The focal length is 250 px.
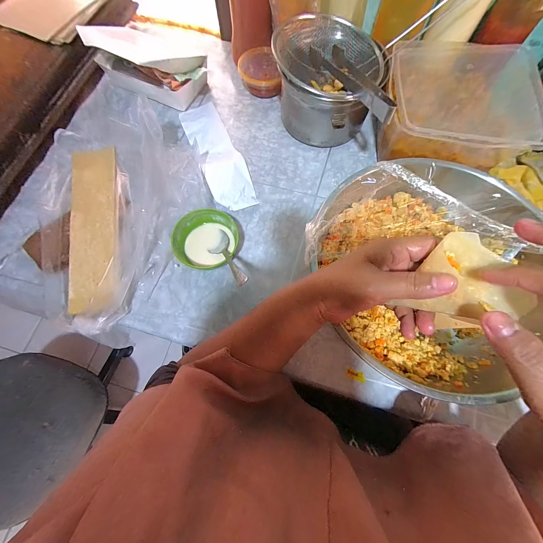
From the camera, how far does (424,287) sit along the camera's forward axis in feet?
0.588

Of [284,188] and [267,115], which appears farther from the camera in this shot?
[267,115]

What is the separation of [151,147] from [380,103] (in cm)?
33.0

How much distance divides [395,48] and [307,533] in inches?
23.73

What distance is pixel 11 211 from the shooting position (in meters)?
0.417

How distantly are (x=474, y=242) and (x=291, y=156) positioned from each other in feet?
1.128

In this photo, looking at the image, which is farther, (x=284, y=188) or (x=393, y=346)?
(x=284, y=188)

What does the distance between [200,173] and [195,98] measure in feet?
0.689

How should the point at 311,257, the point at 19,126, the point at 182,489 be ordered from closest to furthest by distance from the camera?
the point at 182,489 < the point at 311,257 < the point at 19,126

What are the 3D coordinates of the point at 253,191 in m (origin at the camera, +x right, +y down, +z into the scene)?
(-0.031, -0.135, 0.418)

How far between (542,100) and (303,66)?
346mm

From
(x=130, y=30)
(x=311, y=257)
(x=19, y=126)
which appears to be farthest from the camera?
(x=130, y=30)

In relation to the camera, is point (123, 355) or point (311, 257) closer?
point (311, 257)

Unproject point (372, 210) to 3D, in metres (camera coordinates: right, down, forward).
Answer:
(0.153, -0.092, 0.371)

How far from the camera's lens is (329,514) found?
18.4 cm

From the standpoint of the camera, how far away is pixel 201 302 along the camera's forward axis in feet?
1.187

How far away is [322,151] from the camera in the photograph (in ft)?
1.484

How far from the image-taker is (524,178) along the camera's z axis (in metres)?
0.409

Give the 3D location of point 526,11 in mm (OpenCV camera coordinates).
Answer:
(367, -374, 353)

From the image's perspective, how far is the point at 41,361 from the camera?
797mm

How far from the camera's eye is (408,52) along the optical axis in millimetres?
396

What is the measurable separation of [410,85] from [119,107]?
0.536 m

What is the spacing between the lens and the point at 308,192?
425 mm
